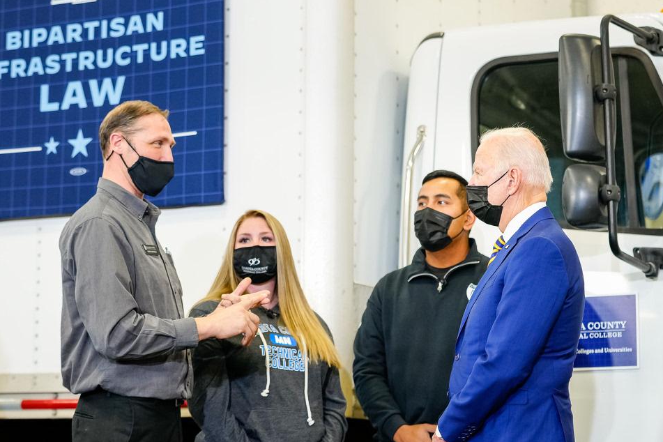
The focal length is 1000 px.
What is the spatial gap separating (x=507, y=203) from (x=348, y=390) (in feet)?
4.59

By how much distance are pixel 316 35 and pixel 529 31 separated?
3.16 ft

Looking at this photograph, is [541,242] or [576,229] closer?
[541,242]

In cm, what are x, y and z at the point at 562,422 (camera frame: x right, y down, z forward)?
(68, 60, 298)

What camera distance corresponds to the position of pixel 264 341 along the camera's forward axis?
3850 mm

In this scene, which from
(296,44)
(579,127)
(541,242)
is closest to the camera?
(541,242)

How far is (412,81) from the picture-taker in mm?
4625

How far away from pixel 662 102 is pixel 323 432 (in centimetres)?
191

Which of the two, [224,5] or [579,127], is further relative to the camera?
[224,5]

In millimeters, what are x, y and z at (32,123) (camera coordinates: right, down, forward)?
(-1440, -468, 4802)

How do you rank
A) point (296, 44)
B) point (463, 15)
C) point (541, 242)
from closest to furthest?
point (541, 242) < point (296, 44) < point (463, 15)

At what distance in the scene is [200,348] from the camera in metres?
3.70

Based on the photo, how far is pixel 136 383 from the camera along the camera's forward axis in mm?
3162

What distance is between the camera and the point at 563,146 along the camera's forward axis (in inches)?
147

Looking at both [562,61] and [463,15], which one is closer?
[562,61]

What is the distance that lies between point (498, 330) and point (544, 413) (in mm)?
276

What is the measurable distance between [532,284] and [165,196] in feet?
6.66

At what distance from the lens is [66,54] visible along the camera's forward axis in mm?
4784

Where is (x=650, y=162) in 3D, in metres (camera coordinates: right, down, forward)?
(1.29, -0.24, 4.08)

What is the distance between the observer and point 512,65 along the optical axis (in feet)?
14.7

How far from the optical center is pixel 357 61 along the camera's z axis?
4436 mm

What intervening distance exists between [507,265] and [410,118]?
161cm

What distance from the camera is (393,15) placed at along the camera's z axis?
473 centimetres
